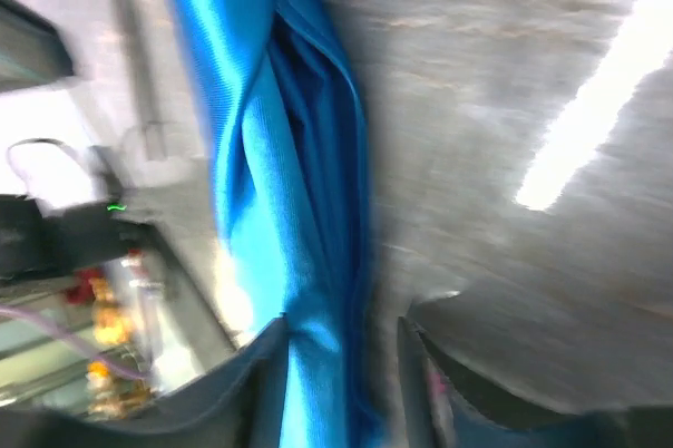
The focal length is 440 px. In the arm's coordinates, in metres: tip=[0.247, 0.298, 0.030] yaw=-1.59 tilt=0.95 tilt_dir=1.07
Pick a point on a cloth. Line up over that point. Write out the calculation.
Cloth: pixel (275, 83)
Going straight down, the gripper lands at: (343, 329)
Gap right in the picture ~ -0.025 m
Gap up in the picture ~ 0.077 m
Picture right, in the arm's axes = (cos(yaw), sin(yaw)) = (cos(-1.59), sin(-1.59)) = (-0.019, -1.000)
Picture up, in the arm's axes = (-sin(yaw), cos(yaw)) = (1.000, -0.019)
Move = gap right * picture right + gap up * picture up = -0.025 * (-0.019, -1.000) + 0.077 * (1.000, -0.019) = (0.077, 0.024) m
New position = tip + move = (0.247, 0.298) + (0.077, 0.024) = (0.324, 0.322) m
Distance to move = sqrt(0.077**2 + 0.024**2) = 0.081 m
Lined up already (within 0.02 m)? 0.081 >= 0.02, so no
